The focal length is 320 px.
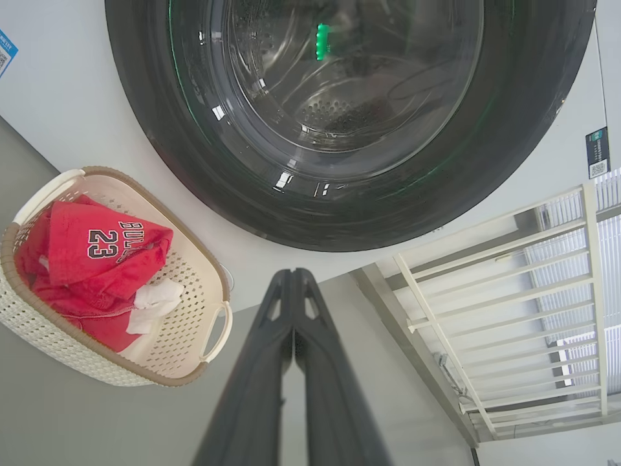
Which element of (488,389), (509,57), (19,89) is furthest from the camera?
(488,389)

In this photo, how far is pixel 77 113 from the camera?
1.383ft

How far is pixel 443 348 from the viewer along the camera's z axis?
1920mm

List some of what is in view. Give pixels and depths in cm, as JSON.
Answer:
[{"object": "door", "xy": [512, 129], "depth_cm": 34.9}, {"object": "white railing", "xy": [499, 271], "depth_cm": 161.4}]

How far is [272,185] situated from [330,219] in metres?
0.094

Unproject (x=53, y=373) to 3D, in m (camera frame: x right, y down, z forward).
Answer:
(-0.342, 0.188, 0.396)

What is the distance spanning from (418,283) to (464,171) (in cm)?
145.1

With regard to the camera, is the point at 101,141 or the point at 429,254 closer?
the point at 101,141

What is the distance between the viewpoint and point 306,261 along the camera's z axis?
1.781 feet

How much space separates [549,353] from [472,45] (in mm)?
2055

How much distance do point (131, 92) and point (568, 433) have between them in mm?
2664

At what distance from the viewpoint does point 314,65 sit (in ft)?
1.325

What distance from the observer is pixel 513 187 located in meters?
0.438

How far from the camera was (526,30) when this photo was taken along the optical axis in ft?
1.000

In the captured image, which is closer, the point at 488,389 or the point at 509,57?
the point at 509,57

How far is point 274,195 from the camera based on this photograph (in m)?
0.436

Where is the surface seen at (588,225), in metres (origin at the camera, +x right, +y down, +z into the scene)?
(1.195, -0.032, 1.397)

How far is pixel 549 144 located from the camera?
15.83 inches
